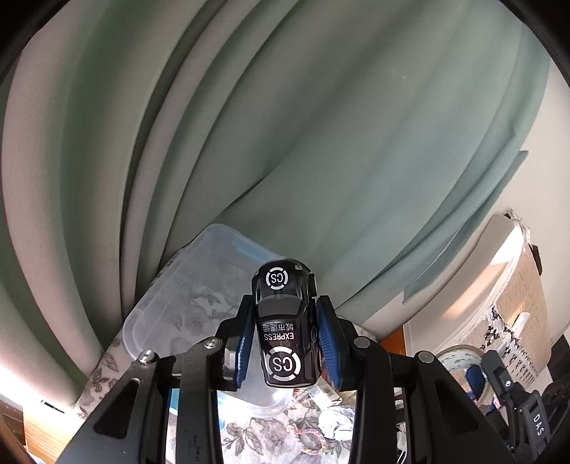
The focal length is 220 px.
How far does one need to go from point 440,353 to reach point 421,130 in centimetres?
52.9

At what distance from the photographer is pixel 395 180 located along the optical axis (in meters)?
0.42

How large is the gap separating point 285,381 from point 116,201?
289 mm

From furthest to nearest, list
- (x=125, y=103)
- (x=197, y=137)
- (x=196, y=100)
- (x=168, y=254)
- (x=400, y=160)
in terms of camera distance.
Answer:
(x=168, y=254) > (x=400, y=160) > (x=197, y=137) > (x=196, y=100) > (x=125, y=103)

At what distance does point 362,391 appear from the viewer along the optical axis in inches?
2.06

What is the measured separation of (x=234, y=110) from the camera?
1.196ft

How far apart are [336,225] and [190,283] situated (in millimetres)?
364

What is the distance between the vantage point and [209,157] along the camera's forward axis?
0.42 metres

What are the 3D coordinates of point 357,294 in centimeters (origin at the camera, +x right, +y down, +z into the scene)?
(21.6, 14.1, 59.4)

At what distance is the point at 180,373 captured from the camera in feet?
0.21

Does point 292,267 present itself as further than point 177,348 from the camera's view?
No

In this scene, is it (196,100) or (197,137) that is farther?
(197,137)

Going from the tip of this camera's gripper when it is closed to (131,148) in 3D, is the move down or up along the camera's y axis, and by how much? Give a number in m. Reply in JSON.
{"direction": "up", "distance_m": 0.149}

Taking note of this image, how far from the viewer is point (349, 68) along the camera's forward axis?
1.027ft

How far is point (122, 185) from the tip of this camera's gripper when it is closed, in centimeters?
25.0

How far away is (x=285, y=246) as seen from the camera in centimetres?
55.8

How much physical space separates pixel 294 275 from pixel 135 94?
0.785ft

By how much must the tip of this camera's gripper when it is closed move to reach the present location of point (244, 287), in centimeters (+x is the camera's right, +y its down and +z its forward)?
(-10.0, 7.5, 42.9)

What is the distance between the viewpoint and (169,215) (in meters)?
0.42

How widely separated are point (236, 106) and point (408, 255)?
0.52 m

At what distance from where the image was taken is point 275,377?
0.309 ft

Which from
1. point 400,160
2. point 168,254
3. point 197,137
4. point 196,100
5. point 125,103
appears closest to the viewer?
point 125,103

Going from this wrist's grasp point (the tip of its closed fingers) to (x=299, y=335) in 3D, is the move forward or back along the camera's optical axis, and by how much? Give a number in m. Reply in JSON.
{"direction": "back", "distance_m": 0.035}

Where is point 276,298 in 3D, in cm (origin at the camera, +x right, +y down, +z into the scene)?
(-0.3, 2.6, 10.3)

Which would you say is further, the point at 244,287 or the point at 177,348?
the point at 244,287

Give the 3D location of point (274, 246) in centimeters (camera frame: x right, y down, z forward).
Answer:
(-2.0, 0.4, 56.7)

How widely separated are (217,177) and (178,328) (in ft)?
1.08
